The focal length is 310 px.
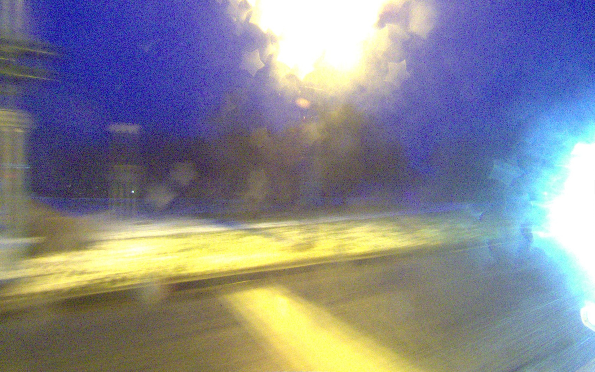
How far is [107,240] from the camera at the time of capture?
7.76 m

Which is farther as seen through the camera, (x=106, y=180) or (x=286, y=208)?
(x=106, y=180)

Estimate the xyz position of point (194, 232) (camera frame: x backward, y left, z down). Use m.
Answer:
(-9.62, 3.31, 1.36)

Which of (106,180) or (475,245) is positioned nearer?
(475,245)

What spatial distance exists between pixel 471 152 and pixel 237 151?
106 ft

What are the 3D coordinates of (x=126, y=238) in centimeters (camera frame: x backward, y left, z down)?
(-819, 466, 131)

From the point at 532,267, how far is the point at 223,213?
15028 mm

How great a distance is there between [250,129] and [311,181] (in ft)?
36.8

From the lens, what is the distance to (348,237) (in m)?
8.50

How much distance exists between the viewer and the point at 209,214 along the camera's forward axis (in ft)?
54.1

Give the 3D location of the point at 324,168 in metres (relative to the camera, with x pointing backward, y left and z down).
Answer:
(-24.43, -1.98, -1.54)

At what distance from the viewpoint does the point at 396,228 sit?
11561 mm

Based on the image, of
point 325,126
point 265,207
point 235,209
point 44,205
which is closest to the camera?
point 44,205

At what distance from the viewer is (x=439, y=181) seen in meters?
46.8

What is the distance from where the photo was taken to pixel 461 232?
10.5 metres

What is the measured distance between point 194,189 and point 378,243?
65788 mm

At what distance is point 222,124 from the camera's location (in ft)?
55.1

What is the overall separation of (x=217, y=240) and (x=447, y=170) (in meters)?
41.5

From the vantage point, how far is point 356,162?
93.9 feet

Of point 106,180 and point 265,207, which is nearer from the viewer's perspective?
point 265,207

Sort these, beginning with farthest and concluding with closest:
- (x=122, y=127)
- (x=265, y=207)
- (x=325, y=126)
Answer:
(x=265, y=207), (x=325, y=126), (x=122, y=127)

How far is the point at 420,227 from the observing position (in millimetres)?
11814

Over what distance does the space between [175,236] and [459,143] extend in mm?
40164
